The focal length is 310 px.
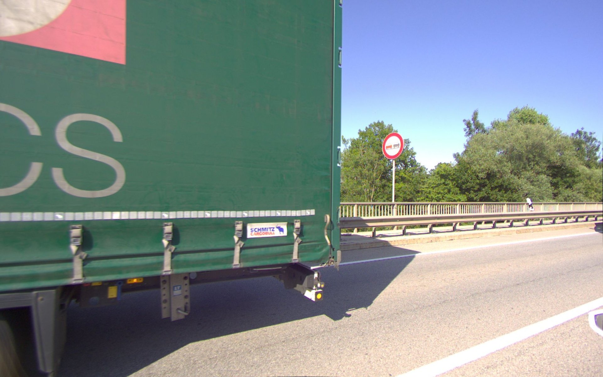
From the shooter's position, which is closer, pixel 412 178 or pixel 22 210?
pixel 22 210

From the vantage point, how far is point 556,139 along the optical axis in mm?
37469

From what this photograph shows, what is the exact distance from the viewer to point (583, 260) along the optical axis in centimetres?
703

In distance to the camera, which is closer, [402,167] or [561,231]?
[561,231]

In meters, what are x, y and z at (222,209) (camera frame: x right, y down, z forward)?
(-0.67, 0.15, 2.54)

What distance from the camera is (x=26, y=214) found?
190 cm

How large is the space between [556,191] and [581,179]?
8.22 meters

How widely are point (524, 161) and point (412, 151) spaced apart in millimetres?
24241

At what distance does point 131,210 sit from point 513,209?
59.8 ft

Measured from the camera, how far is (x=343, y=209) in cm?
314

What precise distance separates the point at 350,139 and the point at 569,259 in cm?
730

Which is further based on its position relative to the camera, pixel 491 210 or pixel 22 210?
pixel 491 210

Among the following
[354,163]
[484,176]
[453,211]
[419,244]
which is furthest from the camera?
[484,176]

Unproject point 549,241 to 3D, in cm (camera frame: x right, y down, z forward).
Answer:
(767, 153, 965)

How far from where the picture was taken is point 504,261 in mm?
6796

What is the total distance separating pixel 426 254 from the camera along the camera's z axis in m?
7.53

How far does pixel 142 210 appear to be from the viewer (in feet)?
7.29

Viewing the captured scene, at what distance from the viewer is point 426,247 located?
27.8 ft

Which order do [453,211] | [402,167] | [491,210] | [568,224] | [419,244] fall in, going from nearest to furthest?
[419,244] < [491,210] < [453,211] < [568,224] < [402,167]

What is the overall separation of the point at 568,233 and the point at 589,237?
1070 mm

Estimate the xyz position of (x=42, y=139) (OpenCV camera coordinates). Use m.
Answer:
(-1.69, -0.32, 2.00)

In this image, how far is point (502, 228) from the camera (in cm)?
1215

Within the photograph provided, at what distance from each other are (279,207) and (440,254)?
606 cm
